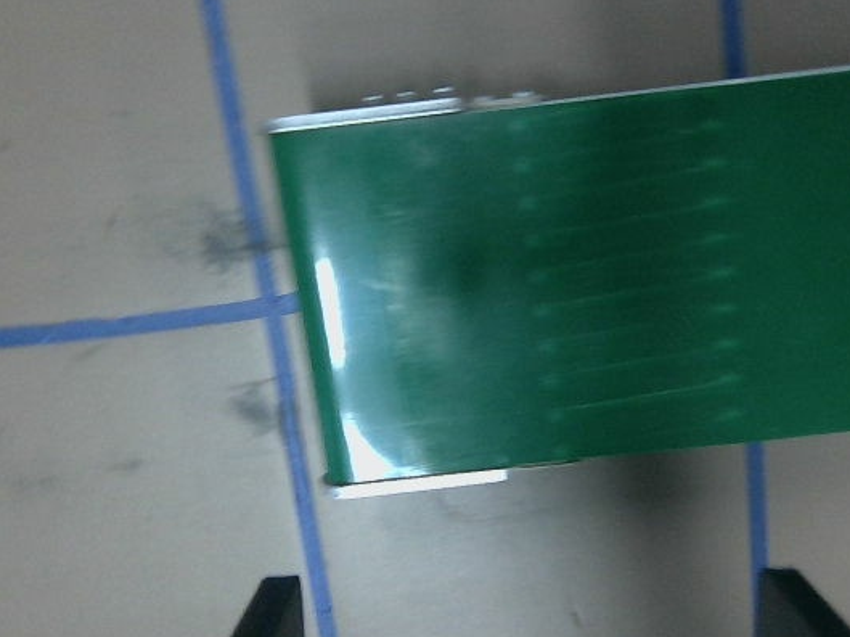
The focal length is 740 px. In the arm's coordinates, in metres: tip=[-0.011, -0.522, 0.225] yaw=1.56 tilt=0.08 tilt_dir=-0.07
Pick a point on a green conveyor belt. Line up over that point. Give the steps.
Green conveyor belt: pixel (683, 267)
Spot straight below the gripper: (496, 388)
Offset right in the image ≈ 0.077 m
Offset up in the image ≈ 0.051 m
Image right, in the arm's axes = (cos(yaw), sin(yaw)) = (cos(1.56), sin(1.56)) = (0.011, 1.000)
Image up, in the arm's axes = (-sin(yaw), cos(yaw)) = (-1.000, 0.011)
Move = offset right × image right + offset up × image up = 0.077 × (0.011, 1.000) + 0.051 × (-1.000, 0.011) = (-0.050, 0.078) m
Target = tip + move = (-0.011, -0.522) + (-0.050, 0.078) = (-0.061, -0.444) m
Length of the move = √((-0.050)² + 0.078²) = 0.093 m
Already lined up (within 0.02 m)? 0.093 ≥ 0.02, so no
